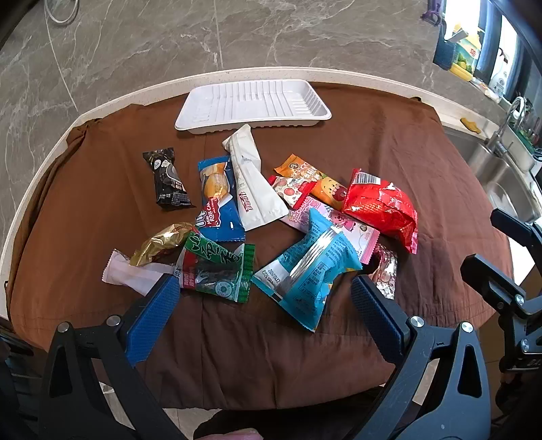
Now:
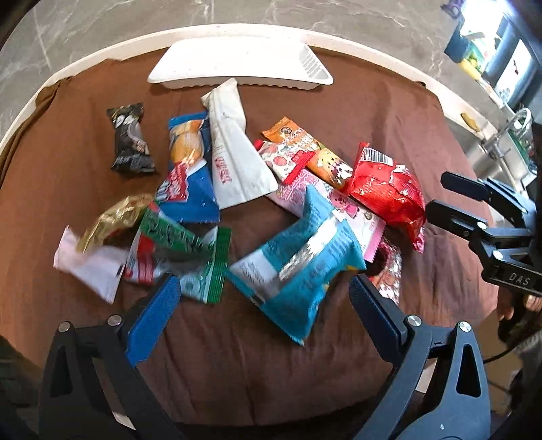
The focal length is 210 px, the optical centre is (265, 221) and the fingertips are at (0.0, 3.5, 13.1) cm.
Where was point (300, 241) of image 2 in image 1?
[305, 249]
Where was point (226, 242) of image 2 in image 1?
[251, 255]
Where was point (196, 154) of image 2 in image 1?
[224, 191]
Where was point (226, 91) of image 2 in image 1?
[242, 137]
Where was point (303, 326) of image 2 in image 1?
[312, 316]
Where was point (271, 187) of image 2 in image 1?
[283, 212]
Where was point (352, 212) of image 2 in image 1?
[350, 226]
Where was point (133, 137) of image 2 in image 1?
[171, 177]
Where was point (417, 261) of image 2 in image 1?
[413, 262]
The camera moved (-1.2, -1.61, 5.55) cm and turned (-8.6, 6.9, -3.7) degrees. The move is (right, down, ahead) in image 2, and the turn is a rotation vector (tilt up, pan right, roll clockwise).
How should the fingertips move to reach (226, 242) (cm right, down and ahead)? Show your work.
Same point in image 1: (251, 255)
Lens distortion: small
Corrected for the turn = (251, 255) rotated by (8.6, -6.9, 3.7) degrees = (224, 222)
Disparity in y = 222 - 242 = -20 px
Pixels from centre = 222 - 221 = 1 px
Depth = (focal length × move down - pixels from centre × move ahead) / disparity = (210 × (-1.61) - 1 × 5.55) / (-20) = (-338.1 - 5.55) / (-20) = -343.65 / (-20) = 17.2 cm
Right of the camera = (x - centre x) × depth / focal length = (226 - 265) × 17.2 / 210 = -3.2 cm
Down from the camera = (y - centre y) × depth / focal length = (242 - 221) × 17.2 / 210 = 1.7 cm
From the fingertips = (right, down, depth) - fingertips = (-3.2, 1.7, 17.2) - (0.0, 3.5, 13.1) = (-3.2, -1.8, 4.1) cm
Between the fingers? no
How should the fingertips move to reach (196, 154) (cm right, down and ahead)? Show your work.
Same point in image 1: (224, 191)
Lens distortion: small
Corrected for the turn = (224, 191) rotated by (8.6, -6.9, 3.7) degrees = (198, 153)
Disparity in x = 198 - 196 = 2 px, too small to triangulate
Depth ≈ 19.0 cm
Right of the camera ≈ -6.7 cm
Down from the camera ≈ -6.5 cm
From the fingertips = (right, down, depth) - fingertips = (-6.7, -6.5, 19.0) - (0.0, 3.5, 13.1) = (-6.7, -10.0, 5.9) cm
Between the fingers? no
